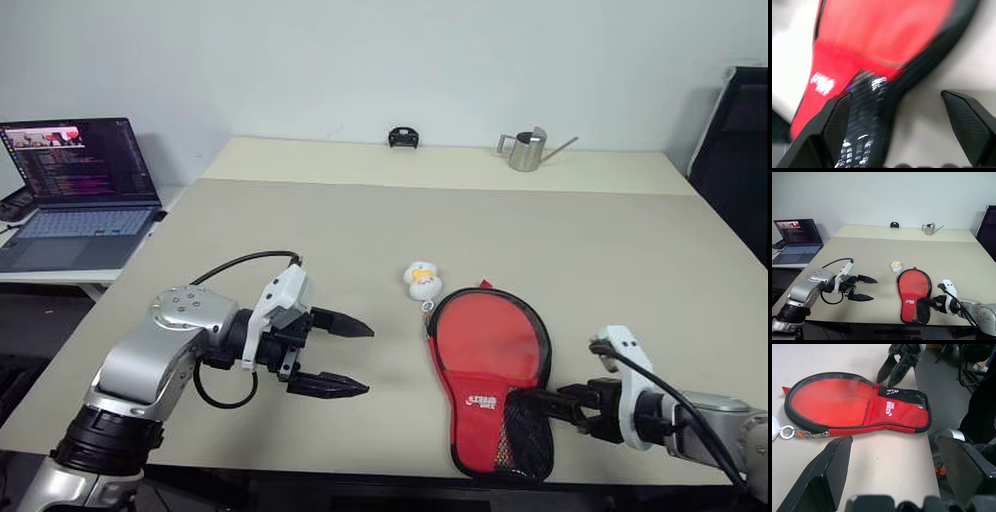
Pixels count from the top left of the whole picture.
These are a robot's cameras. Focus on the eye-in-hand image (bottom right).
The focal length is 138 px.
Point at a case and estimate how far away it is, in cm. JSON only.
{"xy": [842, 401], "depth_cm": 26.6}
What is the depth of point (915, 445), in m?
0.240
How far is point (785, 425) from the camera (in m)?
0.230
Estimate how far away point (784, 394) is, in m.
0.280
